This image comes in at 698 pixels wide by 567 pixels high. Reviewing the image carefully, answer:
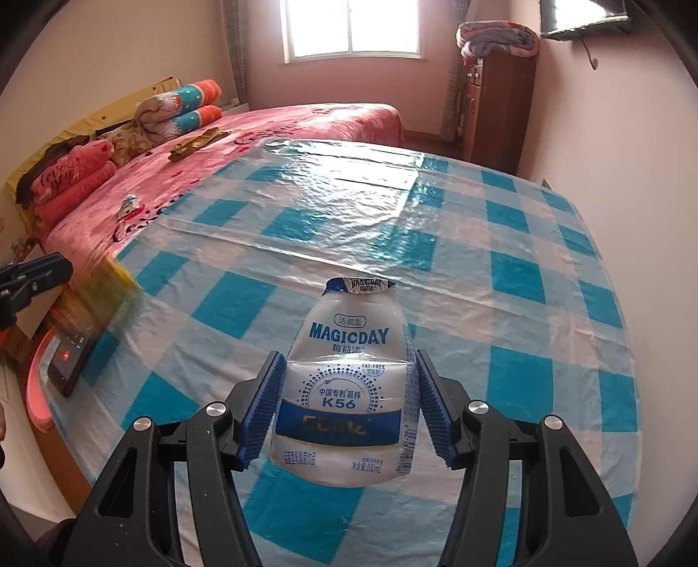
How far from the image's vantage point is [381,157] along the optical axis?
0.40 metres

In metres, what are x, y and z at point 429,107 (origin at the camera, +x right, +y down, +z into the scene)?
(0.738, -1.728, 2.056)

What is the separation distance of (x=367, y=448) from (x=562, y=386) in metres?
0.16

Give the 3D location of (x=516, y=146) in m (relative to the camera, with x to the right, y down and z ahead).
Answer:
(0.968, -0.837, 1.197)

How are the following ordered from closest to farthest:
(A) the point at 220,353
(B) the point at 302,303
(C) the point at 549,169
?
(A) the point at 220,353, (B) the point at 302,303, (C) the point at 549,169

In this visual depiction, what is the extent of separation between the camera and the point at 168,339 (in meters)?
0.17

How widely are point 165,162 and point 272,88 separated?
2.07m

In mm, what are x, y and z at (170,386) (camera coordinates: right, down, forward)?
(-128, 69, 150)

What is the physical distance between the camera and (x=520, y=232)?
0.26 meters

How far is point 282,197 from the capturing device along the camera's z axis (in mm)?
312

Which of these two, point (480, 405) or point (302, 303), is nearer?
point (480, 405)

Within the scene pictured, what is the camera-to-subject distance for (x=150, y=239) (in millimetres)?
265

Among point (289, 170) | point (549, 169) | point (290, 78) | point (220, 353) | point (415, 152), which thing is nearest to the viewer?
point (220, 353)

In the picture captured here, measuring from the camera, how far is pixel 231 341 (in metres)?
0.18

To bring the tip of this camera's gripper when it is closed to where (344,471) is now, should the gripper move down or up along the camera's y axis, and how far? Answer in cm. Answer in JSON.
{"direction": "down", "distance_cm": 2.8}

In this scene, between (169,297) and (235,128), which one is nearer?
(169,297)

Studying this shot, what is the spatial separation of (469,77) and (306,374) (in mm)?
2270

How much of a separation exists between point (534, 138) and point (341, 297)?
1.50m

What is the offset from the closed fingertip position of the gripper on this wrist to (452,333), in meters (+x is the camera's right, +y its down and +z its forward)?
(0.071, -0.005, 0.051)

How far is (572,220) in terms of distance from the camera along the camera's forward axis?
29.2cm

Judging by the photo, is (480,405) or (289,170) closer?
(480,405)

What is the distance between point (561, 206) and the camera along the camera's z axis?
31.7 cm

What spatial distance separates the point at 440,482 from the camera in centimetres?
11.4

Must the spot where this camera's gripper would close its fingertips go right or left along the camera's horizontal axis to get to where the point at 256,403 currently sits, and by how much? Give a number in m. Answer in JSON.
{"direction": "left", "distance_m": 0.033}

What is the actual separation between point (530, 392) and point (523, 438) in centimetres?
10.9

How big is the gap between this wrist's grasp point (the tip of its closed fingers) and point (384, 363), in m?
0.03

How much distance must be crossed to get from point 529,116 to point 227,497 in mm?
1748
